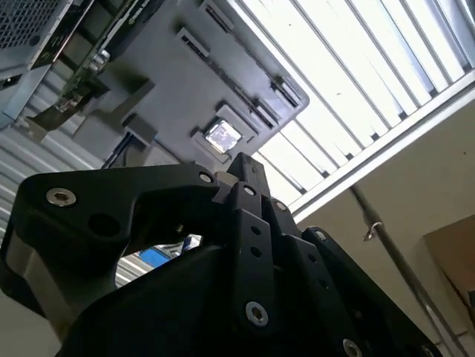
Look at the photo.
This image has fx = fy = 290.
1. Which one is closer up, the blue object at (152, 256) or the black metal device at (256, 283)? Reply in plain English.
That's the black metal device.
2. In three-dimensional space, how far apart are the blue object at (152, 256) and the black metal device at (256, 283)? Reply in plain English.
Looks like 21.7cm.
